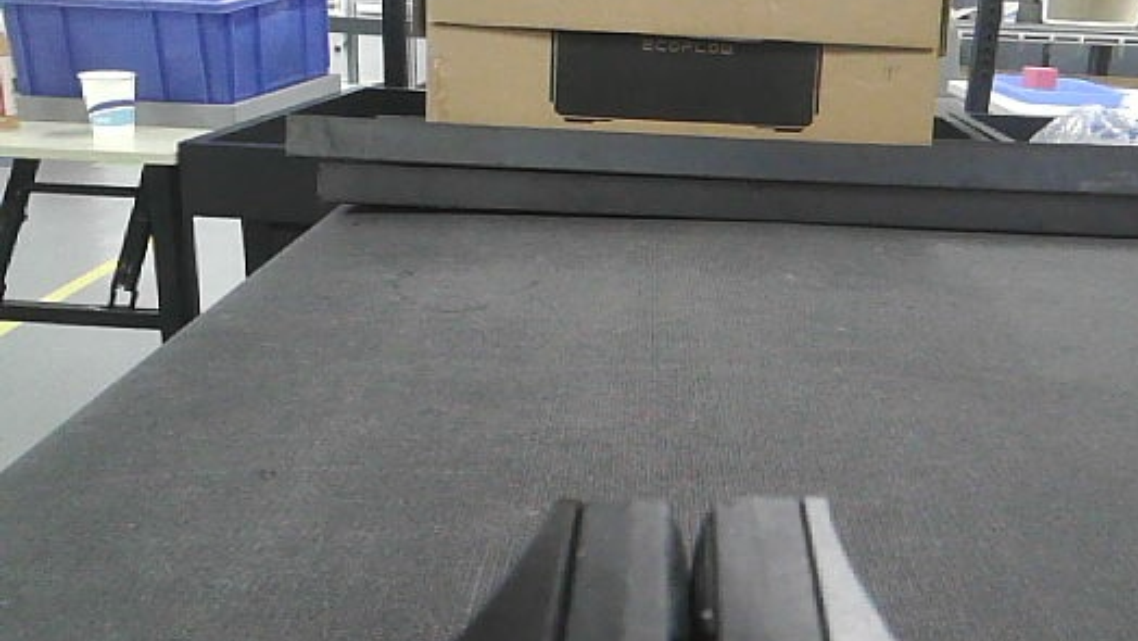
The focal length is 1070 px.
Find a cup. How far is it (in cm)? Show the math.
Position in the image: (109, 90)
Endpoints: (107, 70), (107, 144)
Span in pixels = 144 - 70 = 74 px
True span: about 9.4 cm
Distance from the camera = focal length * true span / span in pixels = 1070 * 9.4 / 74 = 135.9 cm
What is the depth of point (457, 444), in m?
0.514
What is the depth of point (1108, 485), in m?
0.501
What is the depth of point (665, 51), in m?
0.935
